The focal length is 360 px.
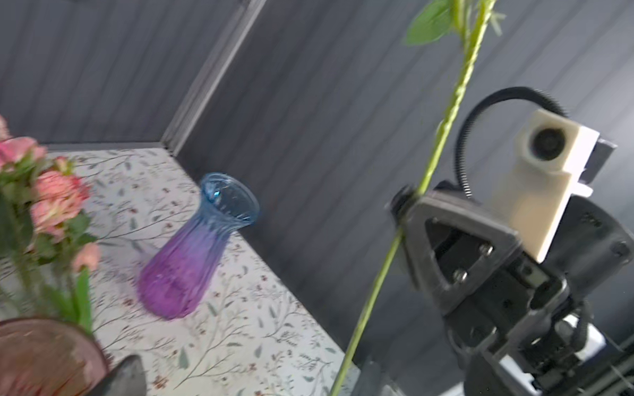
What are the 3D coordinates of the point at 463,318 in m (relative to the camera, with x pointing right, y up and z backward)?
(0.089, -0.068, -0.227)

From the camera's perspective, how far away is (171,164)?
895 millimetres

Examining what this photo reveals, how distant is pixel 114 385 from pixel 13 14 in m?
0.651

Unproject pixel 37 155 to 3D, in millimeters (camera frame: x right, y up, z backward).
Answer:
(-426, 61, -525)

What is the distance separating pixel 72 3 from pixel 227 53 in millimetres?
374

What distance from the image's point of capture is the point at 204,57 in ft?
2.844

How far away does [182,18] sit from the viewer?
73.1 centimetres

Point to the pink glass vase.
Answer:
(10, 380)

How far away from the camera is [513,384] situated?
0.274 feet

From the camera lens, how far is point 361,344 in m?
0.872

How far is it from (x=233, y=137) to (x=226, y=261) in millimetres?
314

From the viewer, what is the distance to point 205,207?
0.506 metres

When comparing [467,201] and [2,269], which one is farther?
[2,269]

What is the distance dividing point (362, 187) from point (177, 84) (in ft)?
1.691

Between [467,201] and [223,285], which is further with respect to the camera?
[223,285]

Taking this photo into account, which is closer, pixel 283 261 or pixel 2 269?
pixel 2 269

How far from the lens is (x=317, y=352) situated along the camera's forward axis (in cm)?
76.4

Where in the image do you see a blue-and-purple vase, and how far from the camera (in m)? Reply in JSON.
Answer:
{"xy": [192, 258], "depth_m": 0.535}

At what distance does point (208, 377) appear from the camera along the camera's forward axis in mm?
564
